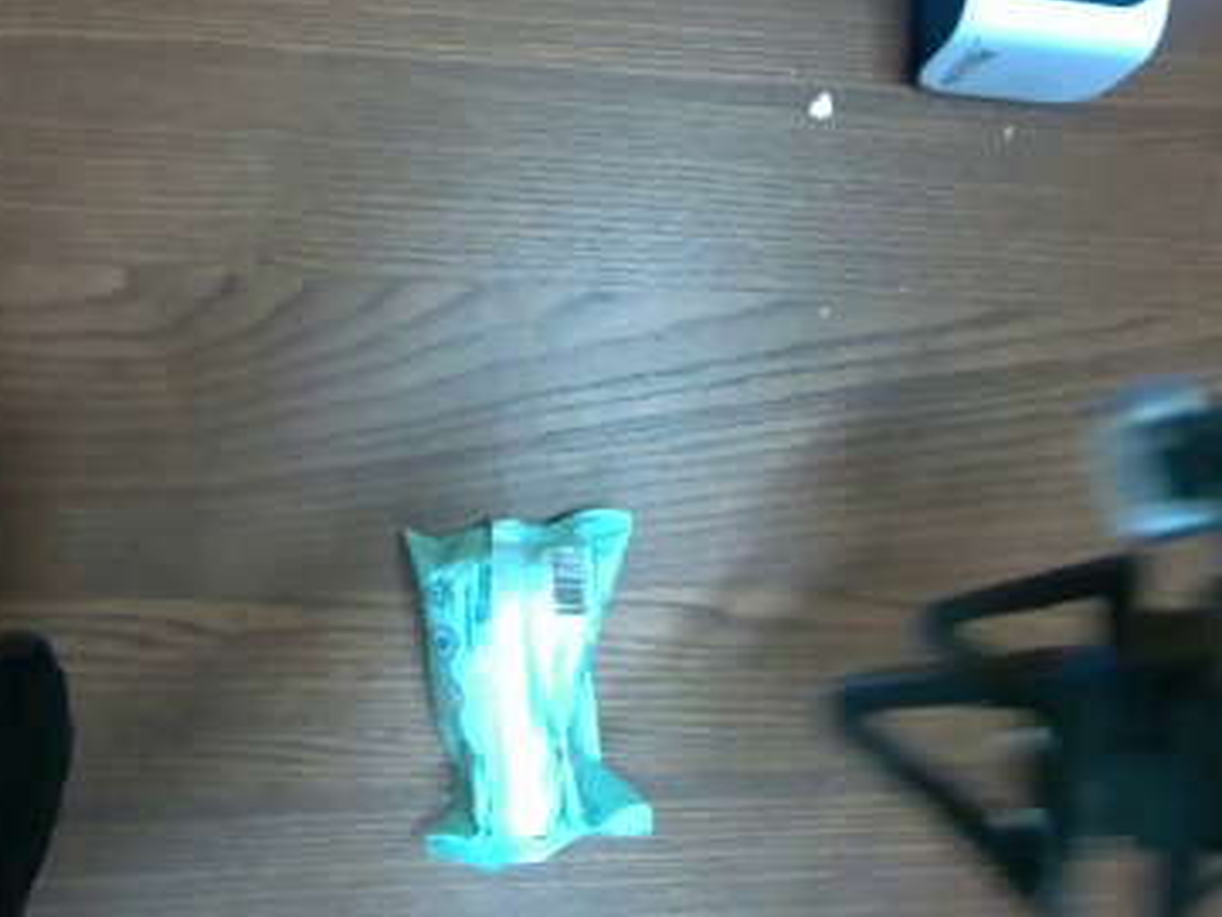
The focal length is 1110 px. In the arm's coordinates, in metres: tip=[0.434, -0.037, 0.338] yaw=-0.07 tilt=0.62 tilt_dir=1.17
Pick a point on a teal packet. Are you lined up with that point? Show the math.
Teal packet: pixel (517, 575)
Where the gripper would land if lowered vertically: (430, 502)
Error right in the image ≈ 0.031 m
Error up in the image ≈ -0.025 m
Image right, in the arm's axes = (cos(yaw), sin(yaw)) = (cos(-0.07), sin(-0.07)) = (0.998, -0.070)
Image up, in the arm's axes = (-sin(yaw), cos(yaw)) = (0.070, 0.998)
Move = error right × image right + error up × image up = 0.031 × (0.998, -0.070) + (-0.025) × (0.070, 0.998) = (0.029, -0.027) m
New position = tip + move = (0.434, -0.037) + (0.029, -0.027) = (0.463, -0.064) m
Length of the move = √(0.029² + (-0.027)²) = 0.040 m
Lined up (within 0.02 m)? 0.040 ≥ 0.02, so no
